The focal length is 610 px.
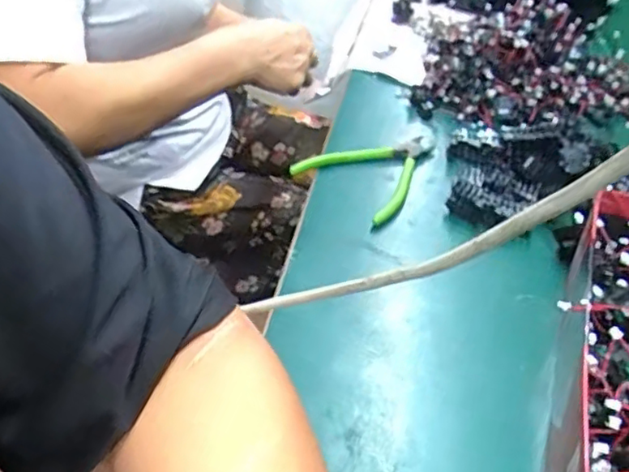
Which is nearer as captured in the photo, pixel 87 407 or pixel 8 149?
pixel 8 149

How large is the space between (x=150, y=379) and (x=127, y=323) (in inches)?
1.17

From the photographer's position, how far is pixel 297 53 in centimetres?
62.9

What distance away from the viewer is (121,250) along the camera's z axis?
29.9cm

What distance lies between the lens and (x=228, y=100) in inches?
35.20

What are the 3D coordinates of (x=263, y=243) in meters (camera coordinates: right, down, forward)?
(-0.074, 0.011, 0.886)

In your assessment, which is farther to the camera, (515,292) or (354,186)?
(354,186)

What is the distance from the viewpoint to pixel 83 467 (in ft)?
0.987

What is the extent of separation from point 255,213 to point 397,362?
0.492 m

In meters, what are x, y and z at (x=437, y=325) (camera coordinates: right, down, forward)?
(0.089, 0.065, 0.440)

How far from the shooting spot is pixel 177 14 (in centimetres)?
68.0

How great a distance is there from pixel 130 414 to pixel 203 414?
1.39 inches

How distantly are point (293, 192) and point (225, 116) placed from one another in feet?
0.480

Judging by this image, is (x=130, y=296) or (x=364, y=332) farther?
(x=364, y=332)

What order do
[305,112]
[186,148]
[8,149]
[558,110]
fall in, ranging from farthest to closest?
[305,112] → [186,148] → [558,110] → [8,149]

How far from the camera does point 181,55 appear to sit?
57.6 cm

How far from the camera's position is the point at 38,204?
0.265 m

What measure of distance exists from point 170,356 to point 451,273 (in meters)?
0.244

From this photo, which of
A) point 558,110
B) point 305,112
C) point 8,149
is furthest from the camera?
point 305,112

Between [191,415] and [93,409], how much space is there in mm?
45

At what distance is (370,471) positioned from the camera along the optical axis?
0.354m

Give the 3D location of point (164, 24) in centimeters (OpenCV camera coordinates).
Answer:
(-16.5, -23.2, 68.1)

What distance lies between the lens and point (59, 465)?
0.977ft
